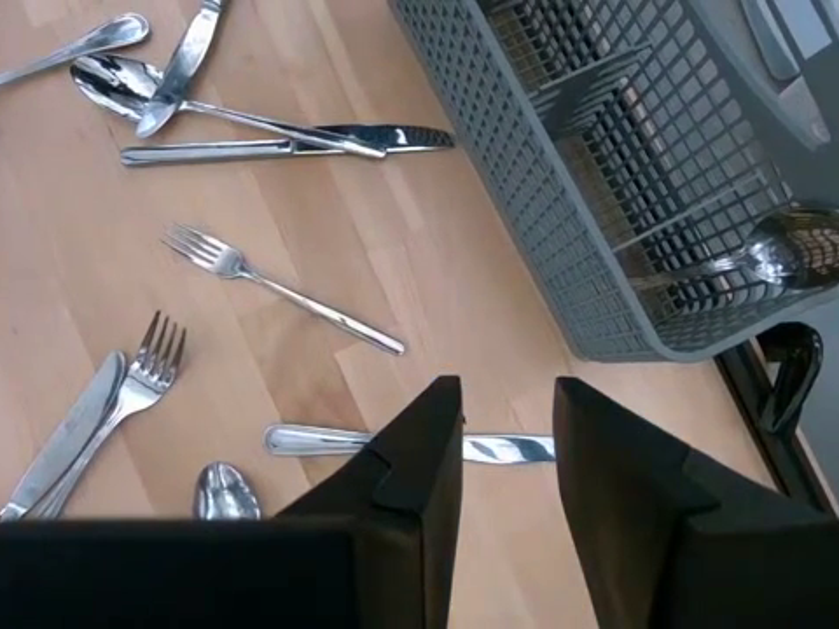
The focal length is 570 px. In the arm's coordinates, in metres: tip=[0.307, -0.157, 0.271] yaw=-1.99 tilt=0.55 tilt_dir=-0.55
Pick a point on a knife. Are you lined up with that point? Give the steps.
Knife: pixel (502, 449)
Where the gripper would land: (437, 415)
Gap right in the image ≈ 0.044 m
Gap up in the image ≈ -0.022 m
Image right, in the arm's axes = (cos(yaw), sin(yaw)) = (cos(-1.99), sin(-1.99)) = (-0.407, -0.913)
Image up, in the arm's axes = (-sin(yaw), cos(yaw)) = (0.913, -0.407)
Move = gap right * image right + gap up * image up = 0.044 * (-0.407, -0.913) + (-0.022) * (0.913, -0.407) = (-0.038, -0.031) m
Target = tip + move = (0.307, -0.157) + (-0.038, -0.031) = (0.269, -0.188) m
Length of the move = sqrt((-0.038)^2 + (-0.031)^2) = 0.049 m
Lined up (within 0.02 m)? 0.049 >= 0.02, so no
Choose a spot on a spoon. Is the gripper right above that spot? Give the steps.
Spoon: pixel (780, 255)
Where the gripper would land: (437, 415)
Gap right in the image ≈ 0.179 m
Gap up in the image ≈ 0.084 m
Image right, in the arm's axes = (cos(yaw), sin(yaw)) = (cos(-1.99), sin(-1.99)) = (-0.407, -0.913)
Image up, in the arm's axes = (-sin(yaw), cos(yaw)) = (0.913, -0.407)
Move = gap right * image right + gap up * image up = 0.179 * (-0.407, -0.913) + 0.084 * (0.913, -0.407) = (0.004, -0.198) m
Target = tip + move = (0.307, -0.157) + (0.004, -0.198) = (0.311, -0.355) m
Length of the move = sqrt(0.004^2 + (-0.198)^2) = 0.198 m
Lined up (within 0.02 m)? 0.198 >= 0.02, so no
